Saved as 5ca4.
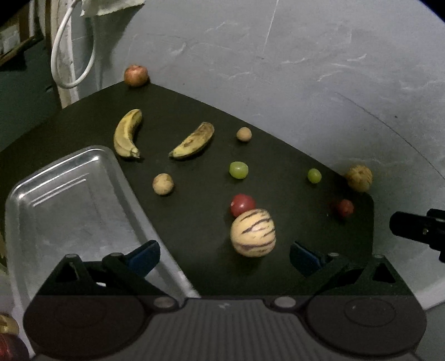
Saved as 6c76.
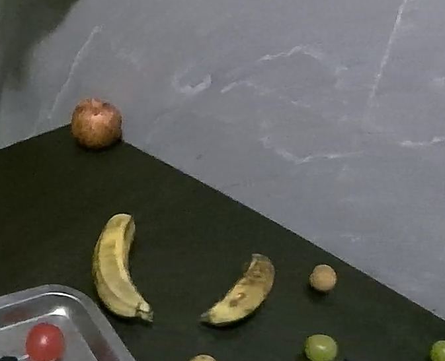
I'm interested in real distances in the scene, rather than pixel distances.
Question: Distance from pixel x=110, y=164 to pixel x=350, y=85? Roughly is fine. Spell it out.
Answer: Three hundred one millimetres

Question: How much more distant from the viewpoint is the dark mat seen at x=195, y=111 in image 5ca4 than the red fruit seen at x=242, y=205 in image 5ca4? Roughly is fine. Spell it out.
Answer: One hundred sixty-seven millimetres

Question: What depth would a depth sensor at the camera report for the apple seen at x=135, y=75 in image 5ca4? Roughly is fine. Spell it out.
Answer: Four hundred eighteen millimetres

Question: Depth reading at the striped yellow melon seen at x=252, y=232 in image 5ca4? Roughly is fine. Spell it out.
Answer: Two hundred four millimetres

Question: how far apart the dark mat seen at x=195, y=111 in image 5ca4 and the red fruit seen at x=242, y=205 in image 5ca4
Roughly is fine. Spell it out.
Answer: Two hundred sixty-six millimetres

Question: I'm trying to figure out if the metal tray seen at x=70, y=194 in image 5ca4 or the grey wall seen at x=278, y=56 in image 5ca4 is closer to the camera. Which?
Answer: The metal tray

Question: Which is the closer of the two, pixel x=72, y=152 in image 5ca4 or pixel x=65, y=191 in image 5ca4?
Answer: Pixel x=65, y=191 in image 5ca4

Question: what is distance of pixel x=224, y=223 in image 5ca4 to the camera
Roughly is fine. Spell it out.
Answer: Two hundred fifty-seven millimetres

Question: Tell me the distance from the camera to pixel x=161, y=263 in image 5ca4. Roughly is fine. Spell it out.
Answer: One hundred ninety-seven millimetres

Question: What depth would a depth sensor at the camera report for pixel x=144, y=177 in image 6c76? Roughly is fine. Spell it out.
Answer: Five hundred eighty-nine millimetres

